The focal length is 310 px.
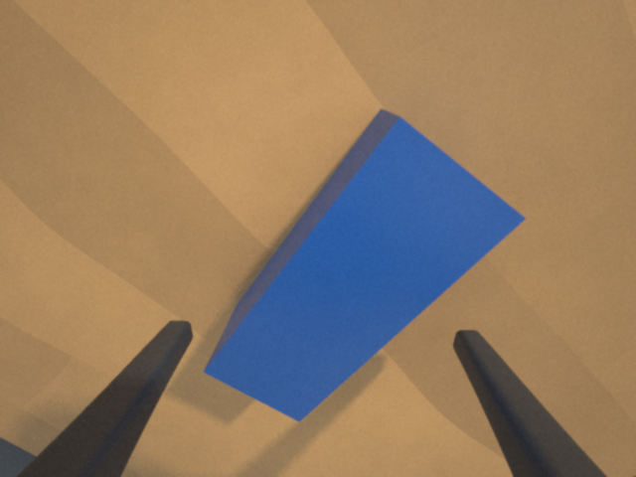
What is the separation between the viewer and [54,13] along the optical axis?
85 millimetres

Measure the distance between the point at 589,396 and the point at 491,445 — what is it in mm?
49

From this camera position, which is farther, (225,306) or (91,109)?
(225,306)

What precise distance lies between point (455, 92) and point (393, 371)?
10.8 centimetres

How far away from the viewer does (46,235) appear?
0.116 m

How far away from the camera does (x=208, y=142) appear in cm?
9.7

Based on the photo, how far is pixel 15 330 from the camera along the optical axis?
0.138 meters

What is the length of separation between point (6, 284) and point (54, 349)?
0.036m

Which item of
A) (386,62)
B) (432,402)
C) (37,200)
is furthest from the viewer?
(432,402)

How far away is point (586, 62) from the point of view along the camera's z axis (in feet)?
0.266

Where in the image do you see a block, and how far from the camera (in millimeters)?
[358, 267], 74 millimeters

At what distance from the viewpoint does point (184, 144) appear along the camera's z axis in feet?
0.321

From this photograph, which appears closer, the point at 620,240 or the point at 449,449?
the point at 620,240

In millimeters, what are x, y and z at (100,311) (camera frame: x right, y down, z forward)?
(-91, 31, 130)

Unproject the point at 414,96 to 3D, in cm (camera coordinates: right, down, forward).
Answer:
(2.7, -4.0, 8.7)

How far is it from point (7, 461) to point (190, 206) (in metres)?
0.222

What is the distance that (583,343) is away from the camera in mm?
119

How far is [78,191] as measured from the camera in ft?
0.352
